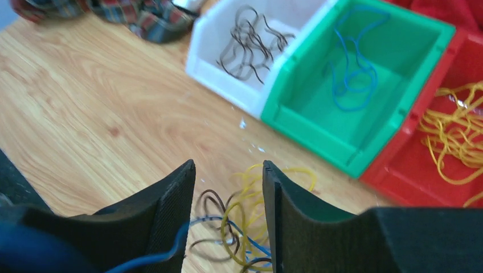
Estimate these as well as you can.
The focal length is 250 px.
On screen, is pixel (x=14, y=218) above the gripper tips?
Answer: No.
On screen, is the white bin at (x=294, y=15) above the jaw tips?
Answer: Yes.
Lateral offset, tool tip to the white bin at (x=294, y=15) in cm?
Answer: 8.5 cm to the right.
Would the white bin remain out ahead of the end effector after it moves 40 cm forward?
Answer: No.
